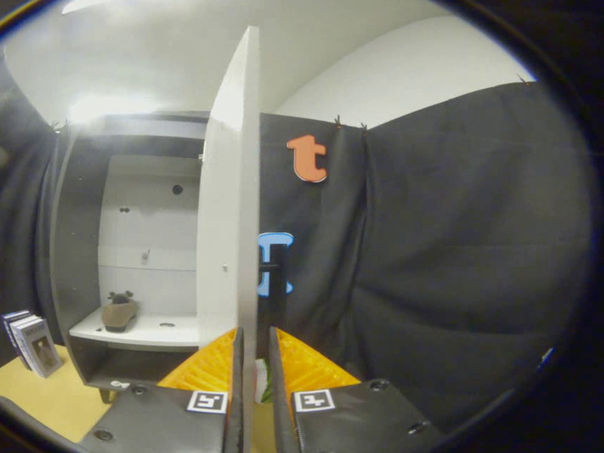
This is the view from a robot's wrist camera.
<question>depth of the surface at (x=398, y=261)</question>
<answer>In this image, the depth of the surface at (x=398, y=261) is roughly 87.5cm.</answer>
<question>shoe cabinet visible? Answer yes or no.</question>
<answer>Yes.</answer>
<question>From where this photo was taken, how far away is the surface at (x=319, y=325)?</question>
<answer>The depth at the surface at (x=319, y=325) is 97.0cm.</answer>
